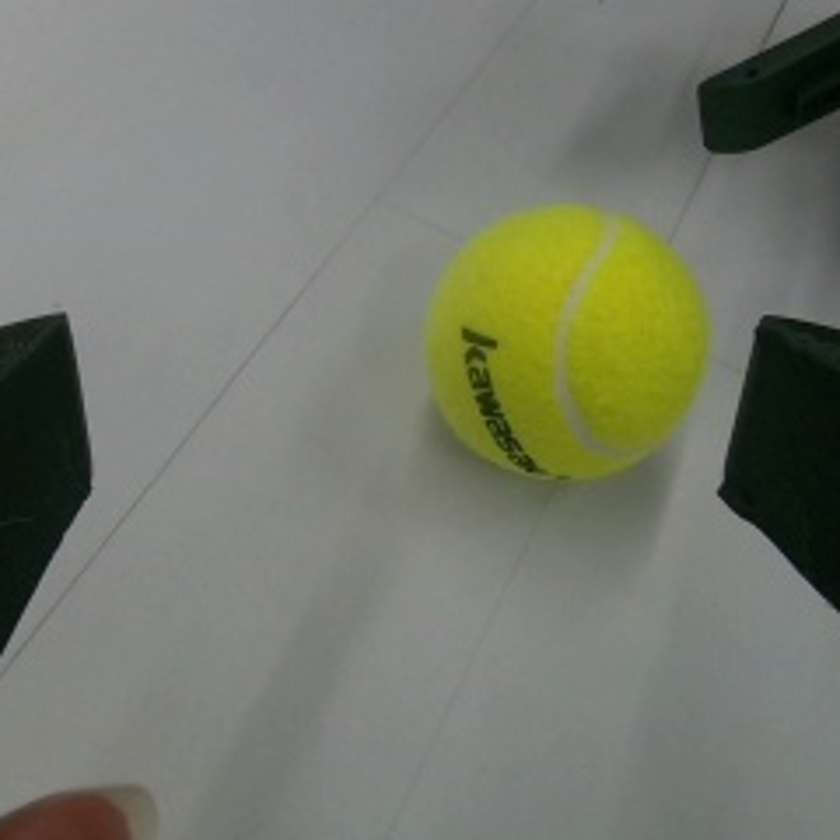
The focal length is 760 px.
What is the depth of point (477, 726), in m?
0.175
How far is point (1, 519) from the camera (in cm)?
7.9
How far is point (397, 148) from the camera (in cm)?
27.2
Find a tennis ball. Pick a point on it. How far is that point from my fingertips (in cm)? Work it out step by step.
Where the fingertips would meet: pixel (393, 387), depth: about 10.8 cm
Tennis ball: pixel (568, 330), depth: about 16.1 cm
Ahead = object depth - fingertip depth = 16.1 - 10.8 = 5.3 cm
Right of the fingertips: about 3.9 cm
Down from the fingertips: about -1.4 cm
Straight-line distance = sqrt(ahead^2 + right^2 + down^2) = sqrt(5.3^2 + 3.9^2 + (-1.4)^2) = 6.7 cm
